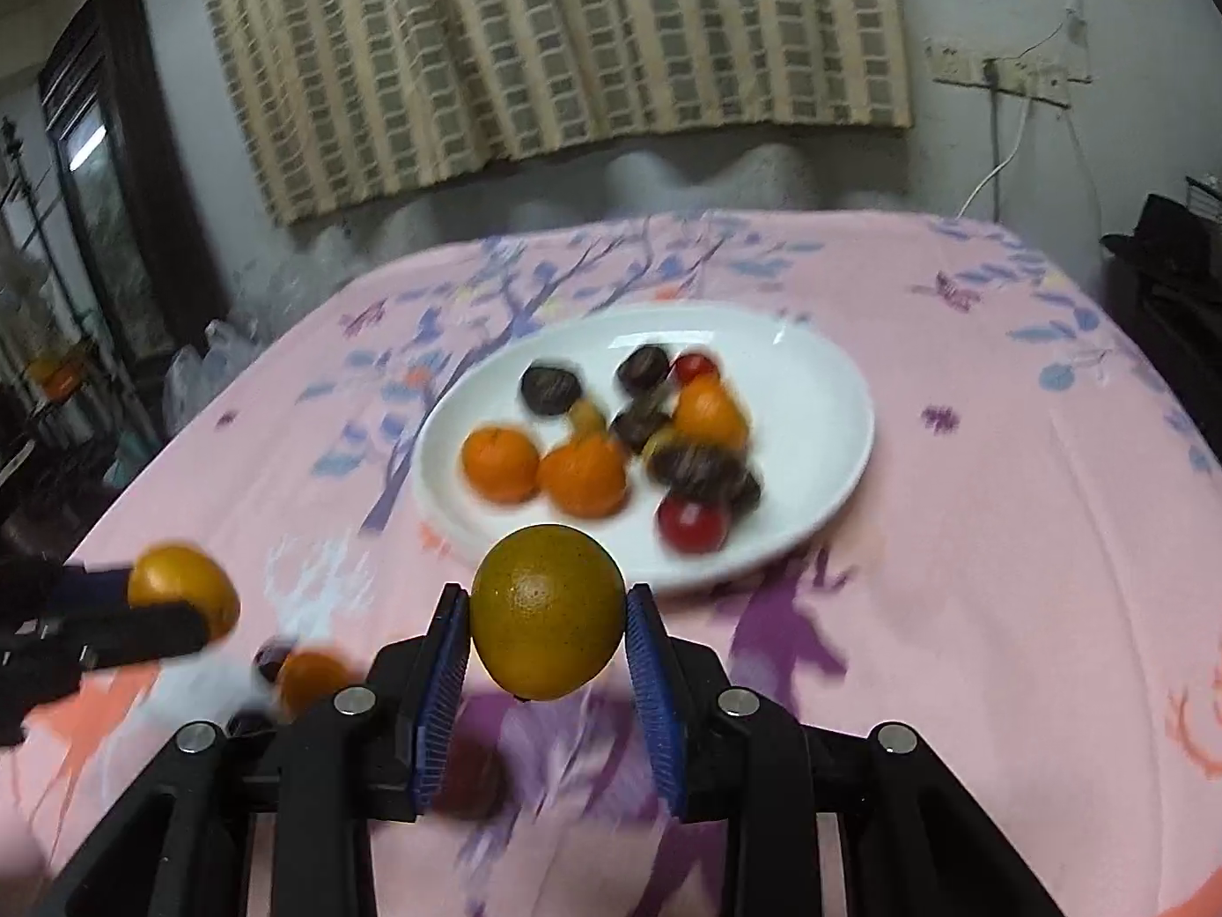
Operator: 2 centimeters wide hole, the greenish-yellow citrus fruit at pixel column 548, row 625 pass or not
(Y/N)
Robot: N
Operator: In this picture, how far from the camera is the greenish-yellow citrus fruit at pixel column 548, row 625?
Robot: about 10.9 centimeters
